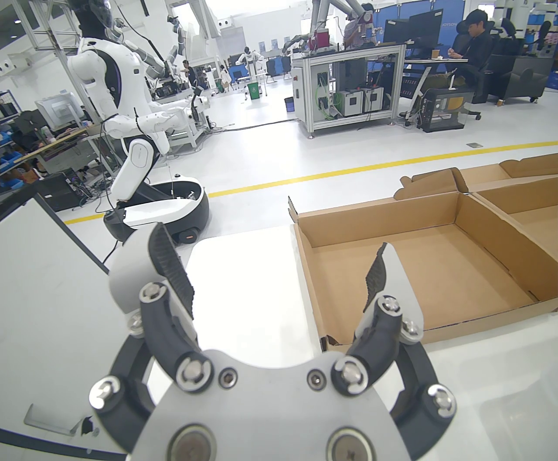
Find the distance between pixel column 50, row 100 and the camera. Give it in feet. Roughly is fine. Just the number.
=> 8
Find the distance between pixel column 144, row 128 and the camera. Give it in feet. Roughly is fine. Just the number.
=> 3
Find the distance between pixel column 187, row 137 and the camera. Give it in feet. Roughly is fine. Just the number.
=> 11
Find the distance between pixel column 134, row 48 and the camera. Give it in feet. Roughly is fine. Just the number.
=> 7
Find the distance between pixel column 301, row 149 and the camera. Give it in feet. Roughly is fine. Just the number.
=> 8
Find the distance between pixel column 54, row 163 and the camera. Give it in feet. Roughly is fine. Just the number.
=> 8
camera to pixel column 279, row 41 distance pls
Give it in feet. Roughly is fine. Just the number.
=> 16
